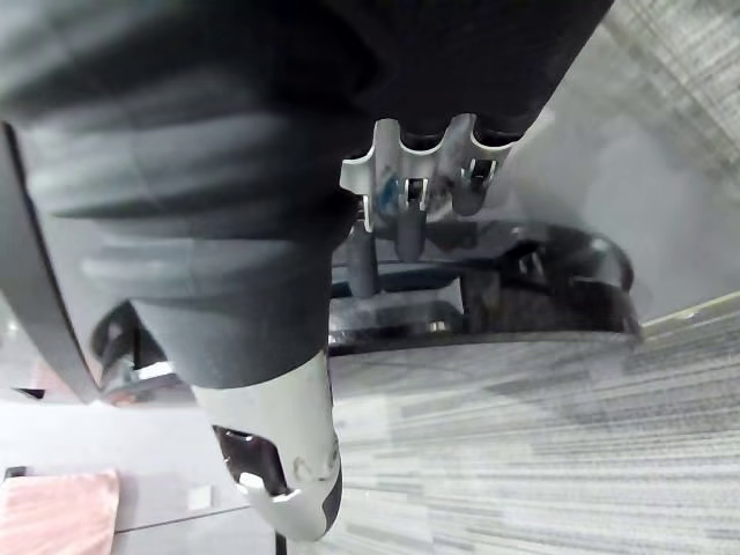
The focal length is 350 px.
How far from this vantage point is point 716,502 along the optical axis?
428 millimetres

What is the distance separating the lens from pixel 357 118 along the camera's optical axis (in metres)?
0.063

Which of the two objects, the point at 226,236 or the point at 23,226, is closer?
the point at 226,236

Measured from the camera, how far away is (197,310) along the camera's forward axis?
65 mm

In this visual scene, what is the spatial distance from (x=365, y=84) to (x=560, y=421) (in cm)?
70.7

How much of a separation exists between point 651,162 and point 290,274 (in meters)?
0.233

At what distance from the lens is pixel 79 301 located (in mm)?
210

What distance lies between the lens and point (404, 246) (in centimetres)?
16.0

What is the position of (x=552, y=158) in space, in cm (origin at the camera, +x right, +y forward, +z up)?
(10.5, 19.2, 7.2)

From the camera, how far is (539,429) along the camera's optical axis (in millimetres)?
646

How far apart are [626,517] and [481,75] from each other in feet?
2.253

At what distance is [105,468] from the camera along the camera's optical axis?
1.302 meters

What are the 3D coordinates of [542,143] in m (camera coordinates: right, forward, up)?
(0.096, 0.184, 0.077)

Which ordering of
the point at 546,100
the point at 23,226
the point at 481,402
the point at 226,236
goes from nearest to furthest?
the point at 226,236
the point at 546,100
the point at 23,226
the point at 481,402

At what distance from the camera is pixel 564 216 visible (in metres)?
0.225

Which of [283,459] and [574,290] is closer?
[283,459]

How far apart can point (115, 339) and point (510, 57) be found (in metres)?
0.285

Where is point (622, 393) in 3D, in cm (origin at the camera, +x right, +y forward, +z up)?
(40.6, 54.1, -16.1)

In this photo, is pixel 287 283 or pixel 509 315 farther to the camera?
pixel 509 315

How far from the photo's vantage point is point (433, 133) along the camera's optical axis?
0.093m

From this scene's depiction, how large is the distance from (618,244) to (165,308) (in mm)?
288

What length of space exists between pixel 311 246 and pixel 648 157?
0.737ft

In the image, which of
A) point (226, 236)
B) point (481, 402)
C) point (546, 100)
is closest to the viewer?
point (226, 236)
